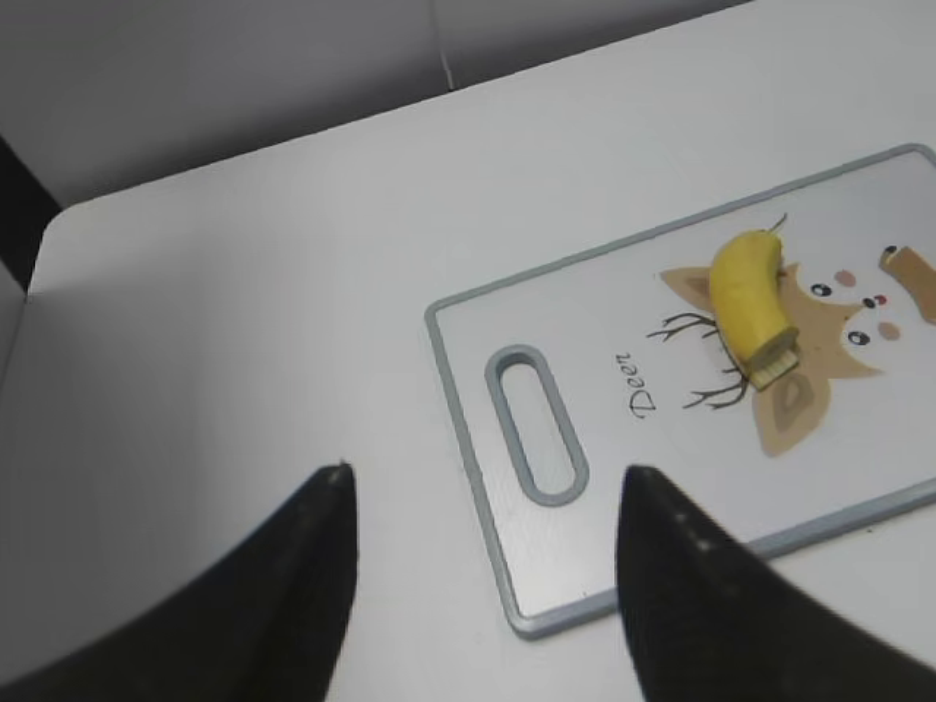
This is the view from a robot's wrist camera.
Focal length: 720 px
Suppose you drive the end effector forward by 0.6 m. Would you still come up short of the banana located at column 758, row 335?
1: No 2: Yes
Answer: 1: No
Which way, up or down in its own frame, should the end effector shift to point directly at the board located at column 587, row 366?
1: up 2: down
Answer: 2: down
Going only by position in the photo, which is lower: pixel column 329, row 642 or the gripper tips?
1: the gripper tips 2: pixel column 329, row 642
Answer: 2: pixel column 329, row 642
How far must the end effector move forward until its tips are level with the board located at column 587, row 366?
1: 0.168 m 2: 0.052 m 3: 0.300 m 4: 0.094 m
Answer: 3: 0.300 m
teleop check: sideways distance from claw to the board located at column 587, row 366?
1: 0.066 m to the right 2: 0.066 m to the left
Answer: 1: 0.066 m to the right
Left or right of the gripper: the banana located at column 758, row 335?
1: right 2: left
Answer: 1: right
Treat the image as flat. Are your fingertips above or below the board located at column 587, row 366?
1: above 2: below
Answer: 2: below
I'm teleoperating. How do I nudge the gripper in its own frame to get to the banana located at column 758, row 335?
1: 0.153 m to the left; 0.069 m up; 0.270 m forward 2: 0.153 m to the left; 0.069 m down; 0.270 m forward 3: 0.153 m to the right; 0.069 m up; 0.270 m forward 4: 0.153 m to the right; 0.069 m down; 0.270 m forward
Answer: 4: 0.153 m to the right; 0.069 m down; 0.270 m forward
